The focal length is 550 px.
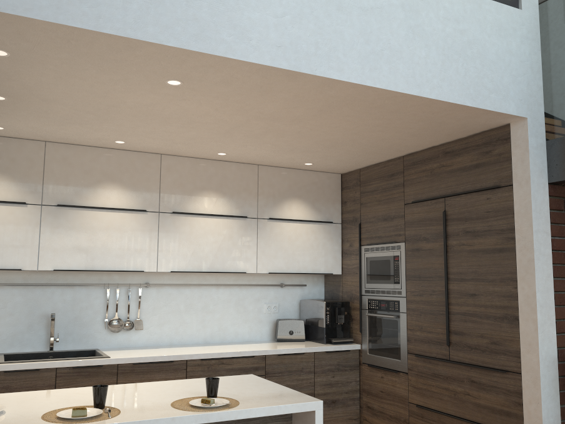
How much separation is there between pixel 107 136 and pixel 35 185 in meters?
0.65

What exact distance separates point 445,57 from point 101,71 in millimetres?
1871

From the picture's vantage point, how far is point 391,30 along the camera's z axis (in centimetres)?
298

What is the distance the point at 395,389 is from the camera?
4.37m

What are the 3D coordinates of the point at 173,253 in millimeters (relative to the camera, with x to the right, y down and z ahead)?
(-869, 329, 4431)

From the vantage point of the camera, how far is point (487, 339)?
358 centimetres

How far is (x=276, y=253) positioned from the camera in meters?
4.85

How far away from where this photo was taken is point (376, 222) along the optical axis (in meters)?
4.71

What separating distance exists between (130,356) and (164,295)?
2.52 ft

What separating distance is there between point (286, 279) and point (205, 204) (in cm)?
116

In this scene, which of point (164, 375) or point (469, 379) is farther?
point (164, 375)

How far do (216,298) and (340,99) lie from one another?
245cm

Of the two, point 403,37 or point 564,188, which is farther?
point 564,188

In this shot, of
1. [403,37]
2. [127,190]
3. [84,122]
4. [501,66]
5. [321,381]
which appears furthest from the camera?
[321,381]

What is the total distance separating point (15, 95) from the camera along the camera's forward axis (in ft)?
10.1

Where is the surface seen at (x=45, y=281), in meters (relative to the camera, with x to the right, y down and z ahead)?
(-1.82, 0.53, 4.28)

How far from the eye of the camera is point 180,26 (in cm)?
243

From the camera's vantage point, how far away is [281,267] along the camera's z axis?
4.86 meters

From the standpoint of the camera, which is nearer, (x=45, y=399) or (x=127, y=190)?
(x=45, y=399)

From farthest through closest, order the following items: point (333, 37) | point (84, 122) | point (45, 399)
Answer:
point (84, 122), point (333, 37), point (45, 399)

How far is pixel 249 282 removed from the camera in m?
5.05

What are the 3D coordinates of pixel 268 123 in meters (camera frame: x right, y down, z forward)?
(-0.09, -0.57, 3.57)

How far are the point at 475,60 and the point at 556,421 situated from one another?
7.10ft
